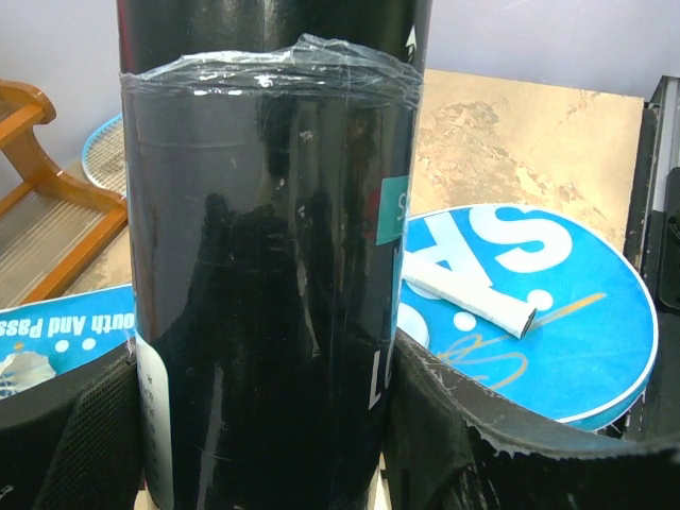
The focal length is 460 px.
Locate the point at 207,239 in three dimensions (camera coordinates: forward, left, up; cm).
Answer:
(8.0, 2.4, 0.3)

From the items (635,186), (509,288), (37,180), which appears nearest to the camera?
(509,288)

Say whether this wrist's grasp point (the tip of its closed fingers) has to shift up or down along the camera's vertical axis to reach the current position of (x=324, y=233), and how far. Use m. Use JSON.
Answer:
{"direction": "up", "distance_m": 0.030}

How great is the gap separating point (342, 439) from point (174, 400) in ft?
0.120

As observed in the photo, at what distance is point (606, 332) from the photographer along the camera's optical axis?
1.288ft

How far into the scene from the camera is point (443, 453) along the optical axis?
0.093 metres

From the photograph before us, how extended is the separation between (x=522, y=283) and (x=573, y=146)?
0.795 feet

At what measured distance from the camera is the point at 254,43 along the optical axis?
71mm

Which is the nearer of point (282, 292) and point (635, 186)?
point (282, 292)

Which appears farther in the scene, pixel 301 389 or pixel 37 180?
pixel 37 180

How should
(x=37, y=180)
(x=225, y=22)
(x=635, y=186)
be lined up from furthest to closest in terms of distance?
(x=37, y=180), (x=635, y=186), (x=225, y=22)

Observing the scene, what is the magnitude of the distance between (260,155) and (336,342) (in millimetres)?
39

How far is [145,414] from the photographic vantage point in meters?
0.104

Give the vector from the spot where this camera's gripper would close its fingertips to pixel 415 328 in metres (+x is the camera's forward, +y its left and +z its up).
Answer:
(0.261, -0.086, -0.039)

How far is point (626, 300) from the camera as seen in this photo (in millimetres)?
405

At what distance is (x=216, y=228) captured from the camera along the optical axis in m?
0.079

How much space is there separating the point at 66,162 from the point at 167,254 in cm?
68.8

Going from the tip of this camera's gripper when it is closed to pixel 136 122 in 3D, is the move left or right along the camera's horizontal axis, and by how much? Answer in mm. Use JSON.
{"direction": "left", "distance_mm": 18}

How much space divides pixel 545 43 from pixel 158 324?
738 millimetres

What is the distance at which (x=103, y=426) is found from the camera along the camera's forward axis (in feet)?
0.312

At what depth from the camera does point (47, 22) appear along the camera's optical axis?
56.7 centimetres

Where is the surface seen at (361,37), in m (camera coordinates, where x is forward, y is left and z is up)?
(0.076, -0.003, 0.036)

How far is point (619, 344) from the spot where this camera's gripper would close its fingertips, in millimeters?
341

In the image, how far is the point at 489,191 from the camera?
0.539 meters

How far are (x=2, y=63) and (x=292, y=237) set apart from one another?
654 millimetres

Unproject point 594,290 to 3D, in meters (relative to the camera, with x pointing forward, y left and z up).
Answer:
(0.419, -0.223, -0.032)

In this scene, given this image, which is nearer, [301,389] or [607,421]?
[301,389]
